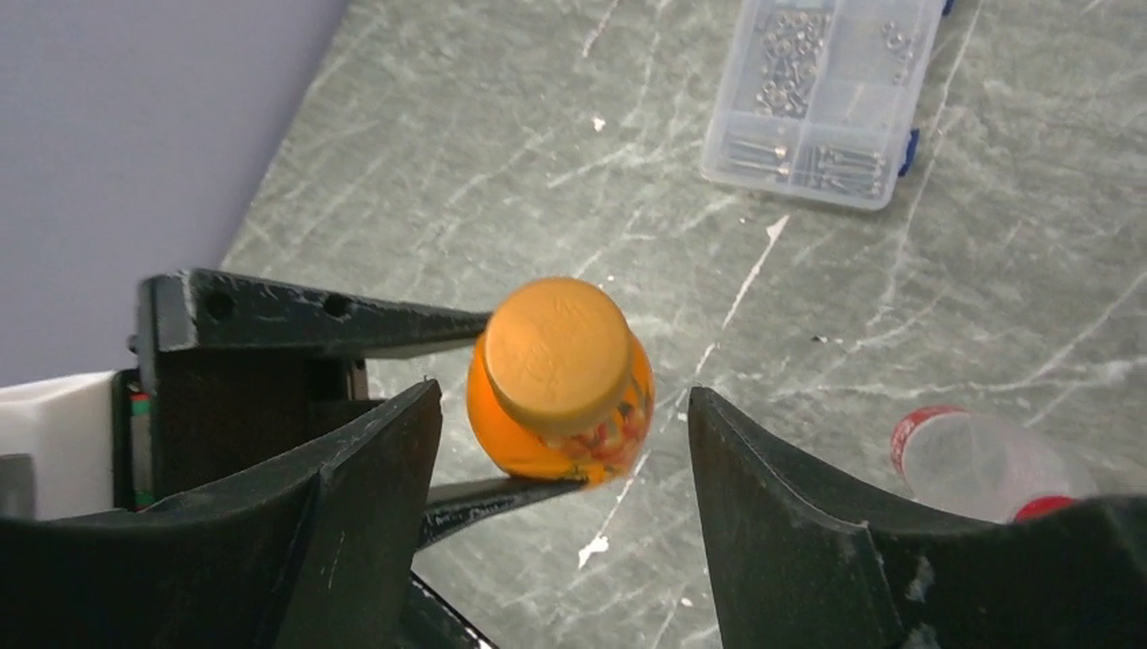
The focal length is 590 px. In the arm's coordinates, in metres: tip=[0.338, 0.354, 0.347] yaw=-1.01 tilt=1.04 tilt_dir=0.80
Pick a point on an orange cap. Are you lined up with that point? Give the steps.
Orange cap: pixel (555, 348)
Spot straight below the gripper: (561, 395)
Gap right in the image ≈ -0.003 m
Gap up in the image ≈ 0.012 m
Image right, in the arm's axes = (cos(yaw), sin(yaw)) = (cos(-1.01), sin(-1.01)) = (0.532, -0.847)
Image up, in the arm's axes = (-sin(yaw), cos(yaw)) = (0.847, 0.532)
Move = gap right * image right + gap up * image up = -0.003 * (0.532, -0.847) + 0.012 * (0.847, 0.532) = (0.009, 0.009) m
New position = tip + move = (0.338, 0.354) + (0.009, 0.009) = (0.347, 0.363) m
Length of the move = sqrt(0.009^2 + 0.009^2) = 0.013 m
Lined up (within 0.02 m)? 0.013 < 0.02, so yes
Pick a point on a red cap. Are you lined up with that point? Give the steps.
Red cap: pixel (897, 452)
Spot straight below the gripper: (561, 395)
Gap right in the image ≈ 0.105 m
Gap up in the image ≈ -0.034 m
Image right, in the arm's axes = (cos(yaw), sin(yaw)) = (cos(-1.01), sin(-1.01)) = (0.532, -0.847)
Image up, in the arm's axes = (-sin(yaw), cos(yaw)) = (0.847, 0.532)
Move = gap right * image right + gap up * image up = 0.105 * (0.532, -0.847) + (-0.034) * (0.847, 0.532) = (0.027, -0.107) m
New position = tip + move = (0.338, 0.354) + (0.027, -0.107) = (0.365, 0.247) m
Length of the move = sqrt(0.027^2 + (-0.107)^2) = 0.110 m
Lined up (within 0.02 m)? 0.110 >= 0.02, so no
